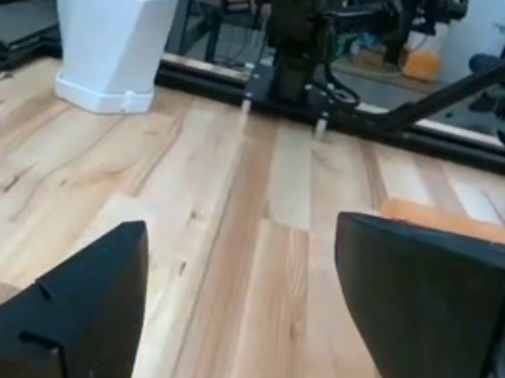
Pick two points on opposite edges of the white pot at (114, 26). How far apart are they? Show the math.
Physical span ≈ 12.3 cm
Edge pixels: (62, 40), (162, 54)
Span in pixels = √((162 − 62)² + (54 − 40)²) = 101 px
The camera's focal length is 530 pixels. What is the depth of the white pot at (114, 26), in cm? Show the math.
Depth = focal length × physical span ÷ span in pixels = 530 × 12.3 ÷ 101 = 64.5 cm
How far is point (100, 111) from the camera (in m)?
0.652
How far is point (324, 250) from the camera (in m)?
0.468
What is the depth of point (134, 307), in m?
0.094
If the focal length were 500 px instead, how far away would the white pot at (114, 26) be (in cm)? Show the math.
Depth = focal length × physical span ÷ span in pixels = 500 × 12.3 ÷ 101 = 60.9 cm
